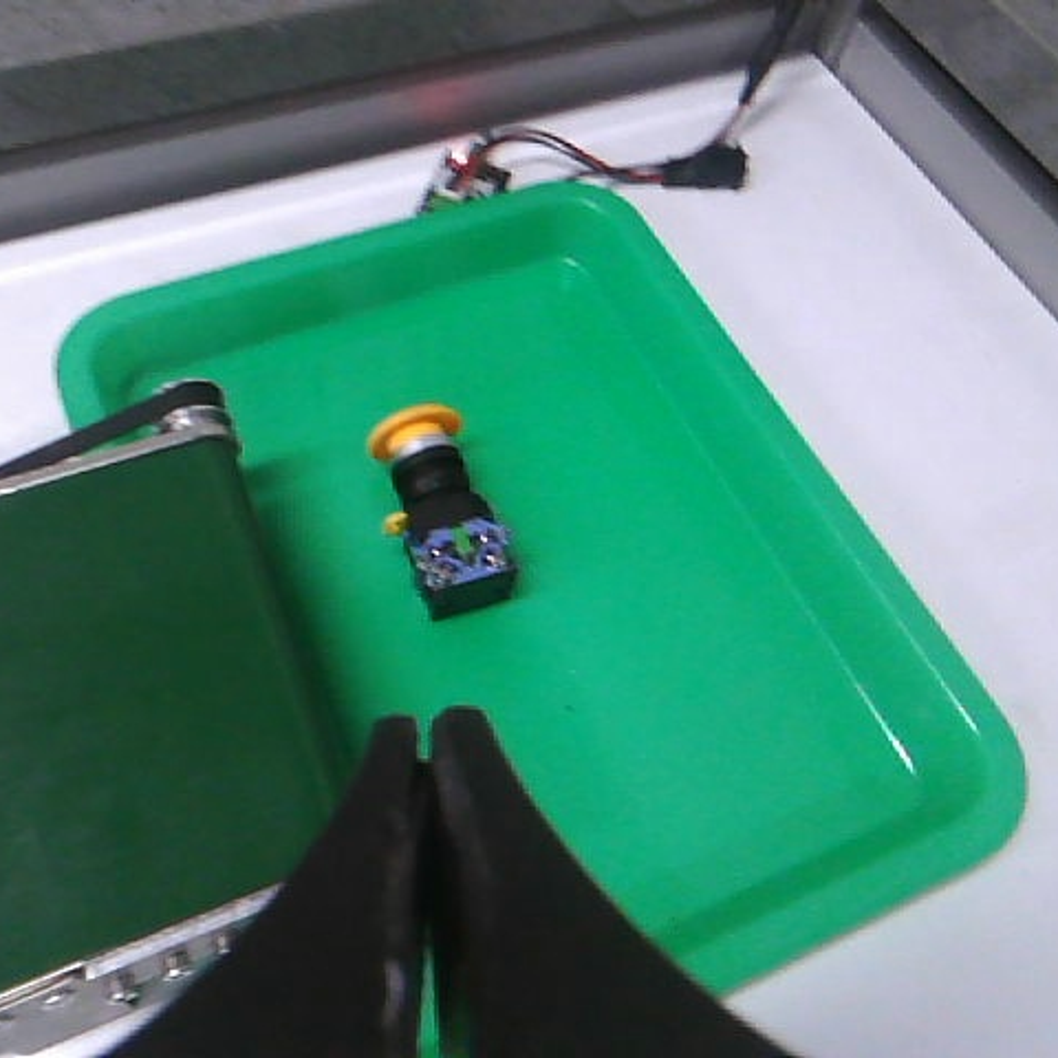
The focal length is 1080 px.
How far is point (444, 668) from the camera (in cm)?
39.3
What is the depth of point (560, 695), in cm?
38.8
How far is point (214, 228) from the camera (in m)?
0.507
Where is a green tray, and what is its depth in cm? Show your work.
Position in the image: (730, 704)
Opposite edges: (305, 249), (816, 942)
Apparent span = sqrt((816 - 305)**2 + (942 - 249)**2) = 861 px
Physical span ~ 32.1 cm
Depth = focal length * physical span / apparent span = 1080 * 32.1 / 861 = 40.3 cm
